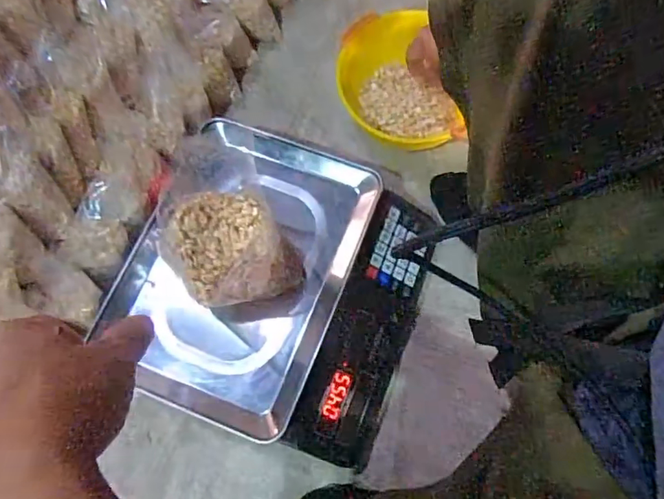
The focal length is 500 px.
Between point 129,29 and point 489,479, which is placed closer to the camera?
point 489,479

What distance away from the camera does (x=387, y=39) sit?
73.9 cm

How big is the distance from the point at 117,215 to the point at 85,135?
4.07 inches

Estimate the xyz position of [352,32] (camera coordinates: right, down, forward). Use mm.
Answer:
(30, -315, 726)

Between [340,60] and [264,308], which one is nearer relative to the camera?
[264,308]

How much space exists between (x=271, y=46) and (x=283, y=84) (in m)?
0.065

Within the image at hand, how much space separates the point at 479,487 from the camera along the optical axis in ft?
1.130

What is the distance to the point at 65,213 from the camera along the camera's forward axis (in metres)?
0.607

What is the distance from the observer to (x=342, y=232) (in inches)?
23.11

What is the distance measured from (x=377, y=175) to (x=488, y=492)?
0.359 m

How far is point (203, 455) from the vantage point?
602 mm

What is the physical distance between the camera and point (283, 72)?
0.818 metres

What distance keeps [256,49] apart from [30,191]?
0.404m

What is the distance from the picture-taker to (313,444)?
1.793ft

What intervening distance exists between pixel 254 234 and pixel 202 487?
0.316m

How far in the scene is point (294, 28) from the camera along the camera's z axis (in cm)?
82.6

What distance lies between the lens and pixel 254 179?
24.12 inches

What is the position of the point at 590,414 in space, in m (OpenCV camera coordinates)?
(0.174, 0.111, 0.337)

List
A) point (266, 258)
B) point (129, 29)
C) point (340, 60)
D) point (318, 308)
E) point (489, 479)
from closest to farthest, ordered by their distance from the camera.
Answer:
point (489, 479), point (266, 258), point (318, 308), point (129, 29), point (340, 60)

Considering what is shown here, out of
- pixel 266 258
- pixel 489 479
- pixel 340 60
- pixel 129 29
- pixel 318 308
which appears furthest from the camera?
pixel 340 60

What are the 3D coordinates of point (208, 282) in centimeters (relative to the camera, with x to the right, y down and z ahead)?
(-12.6, 3.4, 51.4)

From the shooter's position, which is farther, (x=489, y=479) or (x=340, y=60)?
(x=340, y=60)

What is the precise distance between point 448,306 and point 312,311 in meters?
0.191
